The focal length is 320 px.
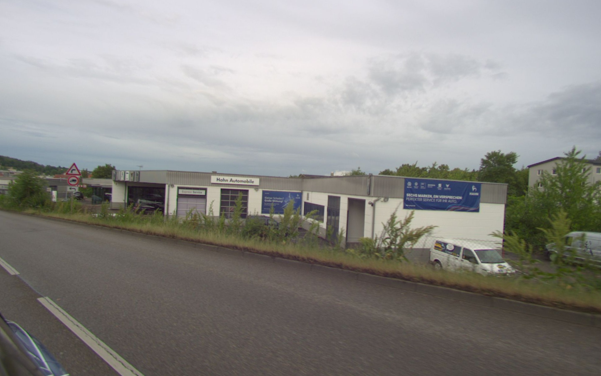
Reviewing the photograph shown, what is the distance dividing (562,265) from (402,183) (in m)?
14.2

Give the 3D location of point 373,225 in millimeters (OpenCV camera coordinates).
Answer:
(4671, 2347, 20833)

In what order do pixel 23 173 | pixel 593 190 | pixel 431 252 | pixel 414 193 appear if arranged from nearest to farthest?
pixel 431 252, pixel 414 193, pixel 23 173, pixel 593 190

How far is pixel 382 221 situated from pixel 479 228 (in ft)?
24.4

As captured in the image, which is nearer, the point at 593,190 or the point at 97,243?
the point at 97,243

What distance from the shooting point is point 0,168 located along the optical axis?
5585 cm

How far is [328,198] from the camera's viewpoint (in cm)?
2924

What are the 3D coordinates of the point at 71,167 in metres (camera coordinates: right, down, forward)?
(-13.45, -1.16, 18.68)

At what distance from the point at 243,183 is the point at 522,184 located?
73050mm

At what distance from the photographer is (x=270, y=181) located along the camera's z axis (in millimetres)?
36569

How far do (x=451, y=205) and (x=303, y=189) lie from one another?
1771cm

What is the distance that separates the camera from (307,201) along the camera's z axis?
1401 inches

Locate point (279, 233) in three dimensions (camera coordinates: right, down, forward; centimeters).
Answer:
(-63, 133, 964)

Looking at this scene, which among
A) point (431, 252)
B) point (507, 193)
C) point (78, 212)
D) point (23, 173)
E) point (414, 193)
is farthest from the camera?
point (23, 173)

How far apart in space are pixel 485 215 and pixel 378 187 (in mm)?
8491

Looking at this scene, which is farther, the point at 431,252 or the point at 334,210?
the point at 334,210

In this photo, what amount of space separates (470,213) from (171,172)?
2792cm

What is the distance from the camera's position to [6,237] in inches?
429

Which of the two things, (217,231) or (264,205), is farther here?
(264,205)

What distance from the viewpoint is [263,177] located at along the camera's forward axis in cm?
3628

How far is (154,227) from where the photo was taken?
11028mm

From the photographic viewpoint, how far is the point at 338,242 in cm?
2619

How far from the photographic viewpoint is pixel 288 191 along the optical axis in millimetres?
37135
